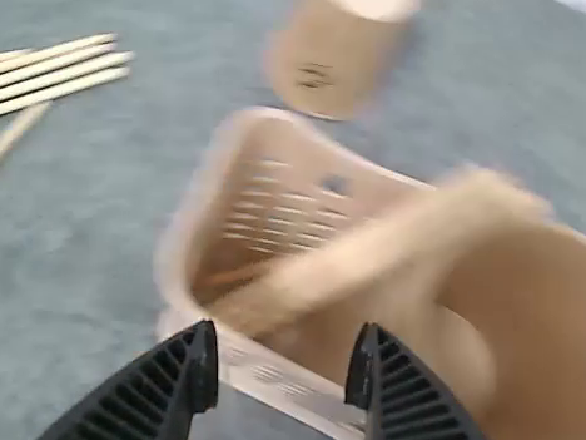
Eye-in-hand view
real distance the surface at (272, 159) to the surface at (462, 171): 0.205 metres
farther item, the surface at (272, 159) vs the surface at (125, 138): The surface at (125, 138)
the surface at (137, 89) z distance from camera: 0.357 metres
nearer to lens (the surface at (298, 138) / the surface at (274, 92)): The surface at (298, 138)
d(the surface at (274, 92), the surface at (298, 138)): 0.170 metres
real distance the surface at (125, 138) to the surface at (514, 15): 0.306 metres
